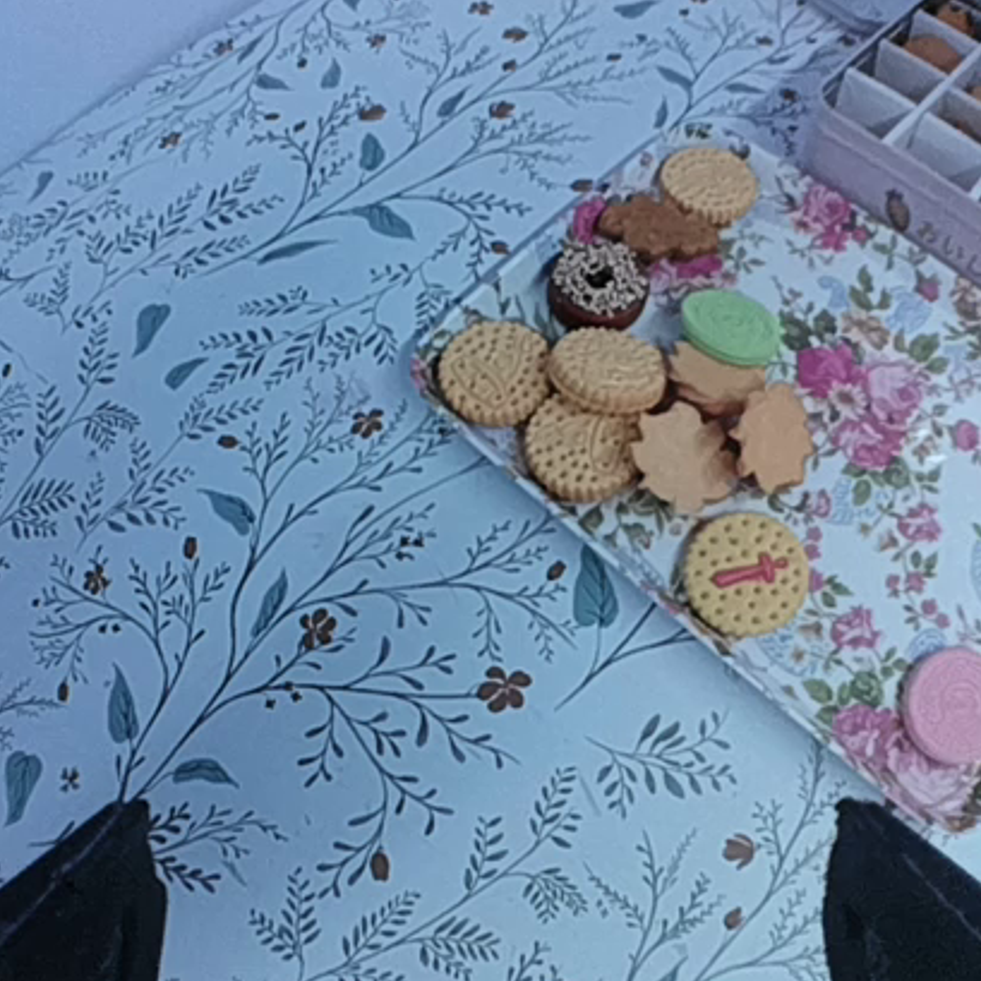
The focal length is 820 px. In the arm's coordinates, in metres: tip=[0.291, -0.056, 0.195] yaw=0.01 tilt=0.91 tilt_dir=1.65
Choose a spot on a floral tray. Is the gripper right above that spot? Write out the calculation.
Floral tray: at (979, 526)
Spot straight below the gripper: (543, 835)
Gap right in the image ≈ 0.183 m
Gap up in the image ≈ 0.104 m
Image right, in the arm's axes = (cos(yaw), sin(yaw)) = (cos(0.01), sin(0.01)) = (1.000, 0.010)
Image up, in the arm's axes = (-sin(yaw), cos(yaw)) = (-0.010, 1.000)
Move = gap right * image right + gap up * image up = 0.183 * (1.000, 0.010) + 0.104 * (-0.010, 1.000) = (0.182, 0.106) m
New position = tip + move = (0.291, -0.056) + (0.182, 0.106) = (0.473, 0.050) m
Distance to move = sqrt(0.182^2 + 0.106^2) = 0.211 m
Lined up (within 0.02 m)? 0.211 >= 0.02, so no
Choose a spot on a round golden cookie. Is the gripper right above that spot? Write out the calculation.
Round golden cookie: at (744, 562)
Spot straight below the gripper: (543, 835)
Gap right in the image ≈ 0.078 m
Gap up in the image ≈ 0.096 m
Image right, in the arm's axes = (cos(yaw), sin(yaw)) = (cos(0.01), sin(0.01)) = (1.000, 0.010)
Image up, in the arm's axes = (-sin(yaw), cos(yaw)) = (-0.010, 1.000)
Move = gap right * image right + gap up * image up = 0.078 * (1.000, 0.010) + 0.096 * (-0.010, 1.000) = (0.077, 0.097) m
New position = tip + move = (0.291, -0.056) + (0.077, 0.097) = (0.368, 0.041) m
Distance to move = sqrt(0.077^2 + 0.097^2) = 0.124 m
Lined up (within 0.02 m)? 0.124 >= 0.02, so no
